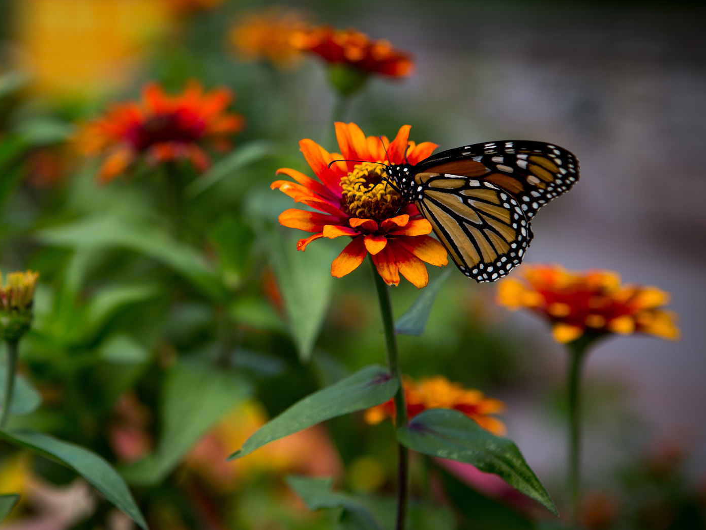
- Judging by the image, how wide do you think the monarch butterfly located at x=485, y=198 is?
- Approx. 4.6 cm.
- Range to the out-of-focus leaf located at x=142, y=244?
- Approx. 41.0 cm.
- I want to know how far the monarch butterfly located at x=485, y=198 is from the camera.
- Approx. 34.4 cm.
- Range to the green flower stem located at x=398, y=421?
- Approx. 32.0 cm.
